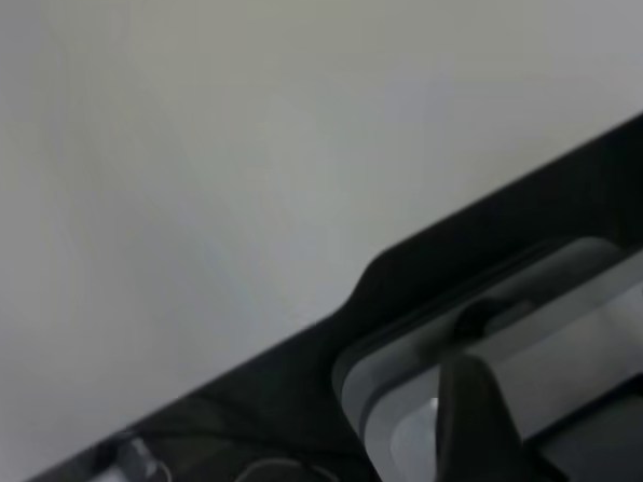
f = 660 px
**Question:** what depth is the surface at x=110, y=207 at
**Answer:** 515 mm.

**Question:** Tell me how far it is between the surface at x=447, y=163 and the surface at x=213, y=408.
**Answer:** 1099 mm.

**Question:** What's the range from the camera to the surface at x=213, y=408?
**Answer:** 1494 mm.

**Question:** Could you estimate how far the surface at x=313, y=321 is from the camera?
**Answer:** 540 mm.

